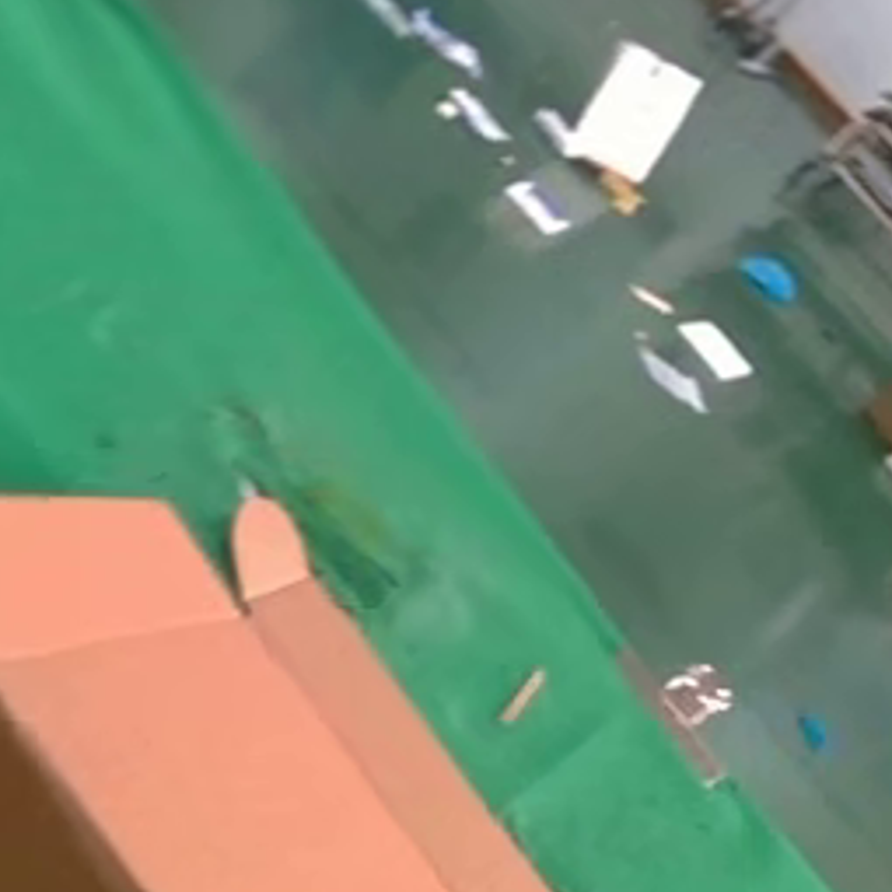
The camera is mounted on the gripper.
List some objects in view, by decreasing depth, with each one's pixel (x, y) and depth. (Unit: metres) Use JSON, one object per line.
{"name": "blue plastic piece", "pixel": [771, 278], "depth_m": 4.334}
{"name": "white paper sheet", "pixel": [722, 358], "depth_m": 3.557}
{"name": "white paper sheet", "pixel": [645, 99], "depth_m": 3.506}

